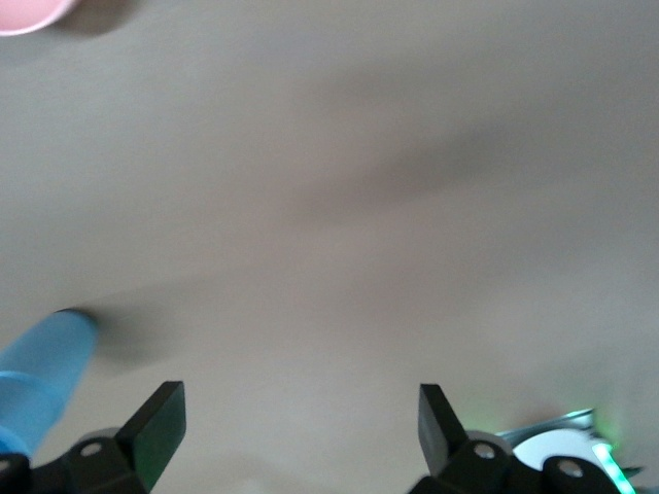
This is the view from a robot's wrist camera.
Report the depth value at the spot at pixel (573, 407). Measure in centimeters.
59.4 cm
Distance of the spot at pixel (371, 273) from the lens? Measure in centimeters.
44.7 cm
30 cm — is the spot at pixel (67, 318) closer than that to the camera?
no
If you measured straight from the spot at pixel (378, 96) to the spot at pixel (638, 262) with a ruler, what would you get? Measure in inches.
15.0 in
